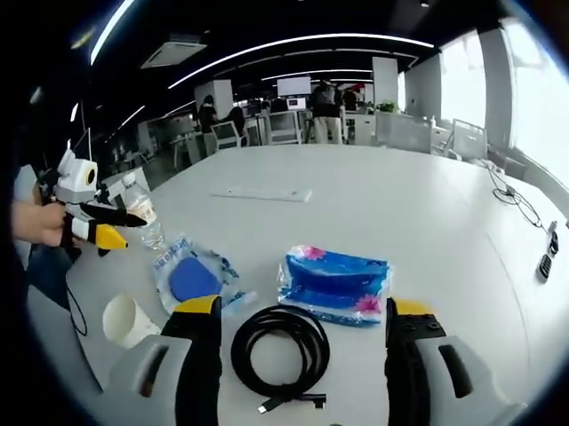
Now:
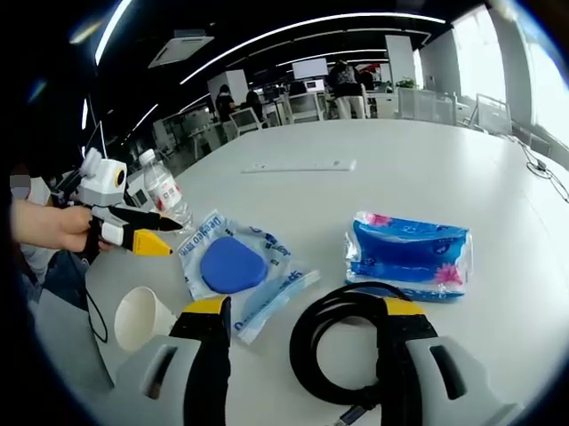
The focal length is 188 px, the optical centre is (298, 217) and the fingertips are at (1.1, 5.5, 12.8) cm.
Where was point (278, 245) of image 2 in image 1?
[230, 268]
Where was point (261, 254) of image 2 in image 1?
[217, 275]
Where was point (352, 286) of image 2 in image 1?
[281, 306]
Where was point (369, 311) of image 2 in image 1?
[292, 327]
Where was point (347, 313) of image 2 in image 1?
[275, 327]
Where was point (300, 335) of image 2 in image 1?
[239, 341]
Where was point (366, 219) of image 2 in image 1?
[303, 252]
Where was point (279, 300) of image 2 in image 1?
[225, 314]
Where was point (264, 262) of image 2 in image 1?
[218, 281]
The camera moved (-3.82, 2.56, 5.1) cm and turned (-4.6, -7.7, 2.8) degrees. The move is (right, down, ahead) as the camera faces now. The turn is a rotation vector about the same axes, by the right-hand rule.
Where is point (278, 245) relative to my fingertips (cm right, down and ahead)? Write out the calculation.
Match in image 1: (230, 268)
Lens distortion: too large to triangulate
Depth ≈ 23.6 cm
Right of the camera = (x − centre x) × depth / focal length = (278 − 298) × 23.6 / 188 = -2.5 cm
Down from the camera = (y − centre y) × depth / focal length = (245 − 217) × 23.6 / 188 = 3.5 cm
Offset = (right, down, depth) − fingertips = (-2.5, 3.5, 23.6) − (1.1, 5.5, 12.8) = (-3.6, -2.0, 10.8) cm
Between the fingers? no
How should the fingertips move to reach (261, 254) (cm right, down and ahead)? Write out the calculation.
Match in image 1: (217, 275)
Lens distortion: too large to triangulate
Depth ≈ 23.0 cm
Right of the camera = (x − centre x) × depth / focal length = (261 − 298) × 23.0 / 188 = -4.5 cm
Down from the camera = (y − centre y) × depth / focal length = (254 − 217) × 23.0 / 188 = 4.5 cm
Offset = (right, down, depth) − fingertips = (-4.5, 4.5, 23.0) − (1.1, 5.5, 12.8) = (-5.6, -1.0, 10.2) cm
Between the fingers? no
